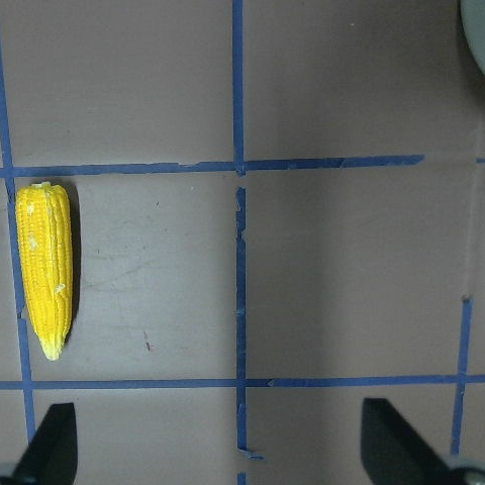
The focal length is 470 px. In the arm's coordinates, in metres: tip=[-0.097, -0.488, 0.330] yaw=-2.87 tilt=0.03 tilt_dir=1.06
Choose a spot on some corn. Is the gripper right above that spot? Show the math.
Corn: at (41, 202)
Where the gripper would land: (200, 254)
Error right in the image: about -0.151 m
Error up in the image: about 0.060 m
Image right, in the arm's axes = (cos(yaw), sin(yaw)) = (cos(-2.87), sin(-2.87)) = (-0.963, -0.268)
Image up, in the arm's axes = (-sin(yaw), cos(yaw)) = (0.268, -0.963)
Move = error right * image right + error up * image up = -0.151 * (-0.963, -0.268) + 0.060 * (0.268, -0.963) = (0.161, -0.017) m
Target = tip + move = (-0.097, -0.488) + (0.161, -0.017) = (0.064, -0.505) m
Length of the move = sqrt(0.161^2 + (-0.017)^2) = 0.162 m
Lined up (within 0.02 m)? 0.162 >= 0.02, so no
